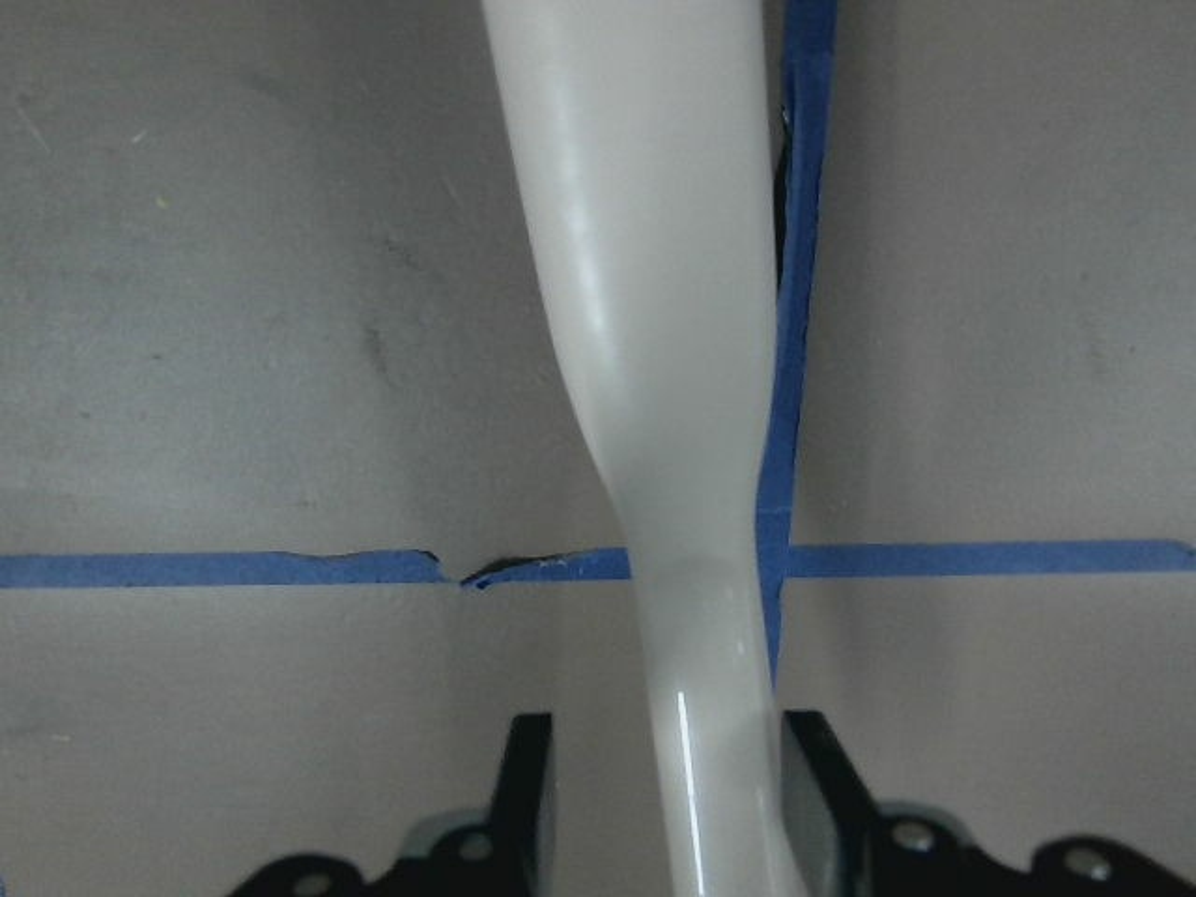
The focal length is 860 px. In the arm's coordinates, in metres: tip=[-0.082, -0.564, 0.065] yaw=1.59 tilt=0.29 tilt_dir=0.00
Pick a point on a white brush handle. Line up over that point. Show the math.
White brush handle: pixel (632, 98)
Going straight down, the gripper lands at: (667, 767)
Error right in the image ≈ -0.006 m
Error up in the image ≈ 0.115 m
Image right, in the arm's axes = (cos(yaw), sin(yaw)) = (cos(1.59), sin(1.59)) = (-0.019, 1.000)
Image up, in the arm's axes = (-sin(yaw), cos(yaw)) = (-1.000, -0.019)
Move = error right · image right + error up · image up = -0.006 · (-0.019, 1.000) + 0.115 · (-1.000, -0.019) = (-0.115, -0.008) m
Target = tip + move = (-0.082, -0.564) + (-0.115, -0.008) = (-0.197, -0.572) m
Distance to move = √((-0.115)² + (-0.008)²) = 0.115 m
Lined up already (within 0.02 m)? 0.115 ≥ 0.02, so no
